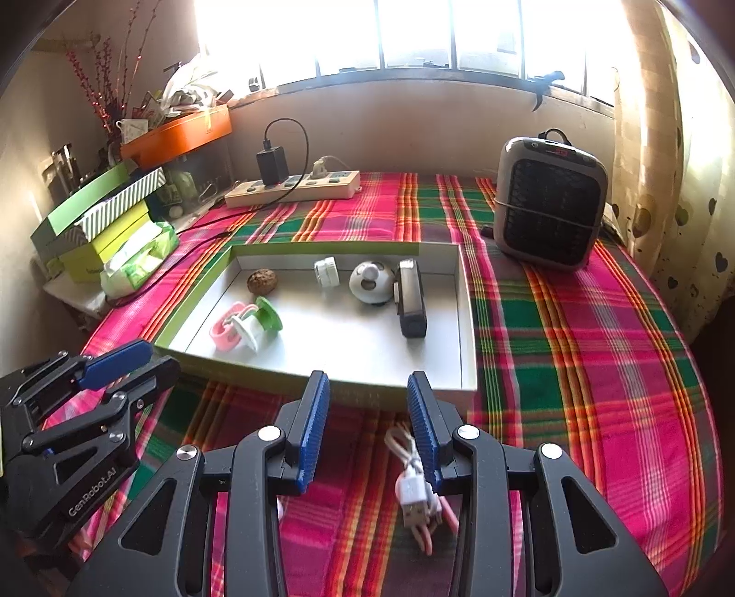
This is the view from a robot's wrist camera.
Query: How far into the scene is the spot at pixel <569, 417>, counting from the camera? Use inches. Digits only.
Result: 6
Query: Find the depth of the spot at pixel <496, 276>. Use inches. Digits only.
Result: 10
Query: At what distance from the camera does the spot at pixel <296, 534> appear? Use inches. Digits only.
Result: 5
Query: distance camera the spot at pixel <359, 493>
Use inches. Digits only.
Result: 5
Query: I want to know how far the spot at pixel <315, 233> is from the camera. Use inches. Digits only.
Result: 14
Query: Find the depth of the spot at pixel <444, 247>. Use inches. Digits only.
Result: 10
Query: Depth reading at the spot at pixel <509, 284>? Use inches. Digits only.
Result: 10
